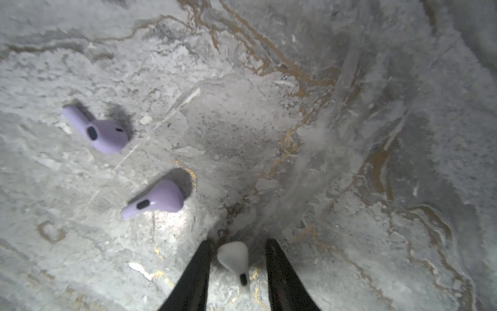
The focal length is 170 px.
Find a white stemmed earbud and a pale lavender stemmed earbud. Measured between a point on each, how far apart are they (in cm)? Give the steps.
White stemmed earbud: at (232, 256), depth ≈ 9.0 cm
Pale lavender stemmed earbud: at (107, 135), depth ≈ 7.5 cm
Gap across the image ≈ 7.9 cm
Depth gap = 9.0 - 7.5 = 1.5 cm
Distance = √(gap across the image² + depth gap²) = √(7.9² + 1.5²) = 8.0 cm
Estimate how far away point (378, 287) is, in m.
0.103
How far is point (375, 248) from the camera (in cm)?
10.0
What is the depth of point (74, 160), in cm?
8.9
